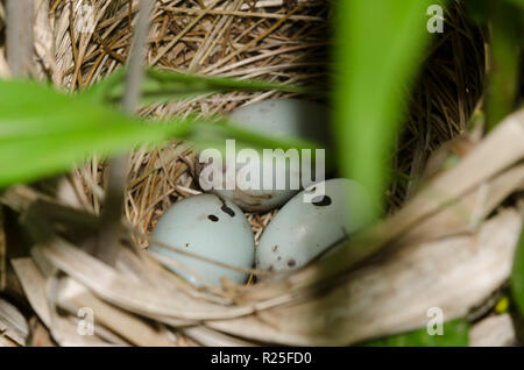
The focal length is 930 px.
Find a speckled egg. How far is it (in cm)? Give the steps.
Position in the image: (277, 127)
Edges: (243, 210), (298, 100)
Size in pixels = √((298 − 243)² + (210 − 100)²) = 123 px
Real size ≈ 2.0 cm
Depth = focal length × real size / size in pixels = 930 × 2.0 / 123 = 15.1 cm
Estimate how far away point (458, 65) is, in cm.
14.2
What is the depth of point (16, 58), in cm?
10.1
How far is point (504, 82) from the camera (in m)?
0.10
